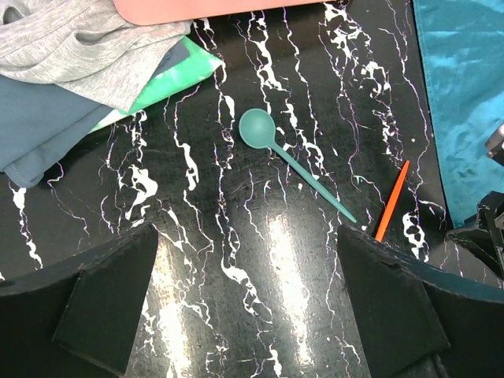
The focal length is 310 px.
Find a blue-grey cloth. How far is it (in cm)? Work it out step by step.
Location: (46, 118)
Edge pixels: (42, 177), (57, 86)
Apparent span = √((57 − 42)² + (177 − 86)²) = 92 px
Actual span ≈ 9.0 cm
Distance from the camera = focal length × actual span ÷ apparent span = 310 × 9.0 ÷ 92 = 30.3 cm
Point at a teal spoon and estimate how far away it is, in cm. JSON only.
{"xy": [257, 127], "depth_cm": 34.0}
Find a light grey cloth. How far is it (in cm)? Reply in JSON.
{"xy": [74, 45], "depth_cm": 26.2}
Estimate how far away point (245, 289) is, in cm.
33.7
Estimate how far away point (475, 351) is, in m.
0.063
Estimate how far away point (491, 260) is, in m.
0.315
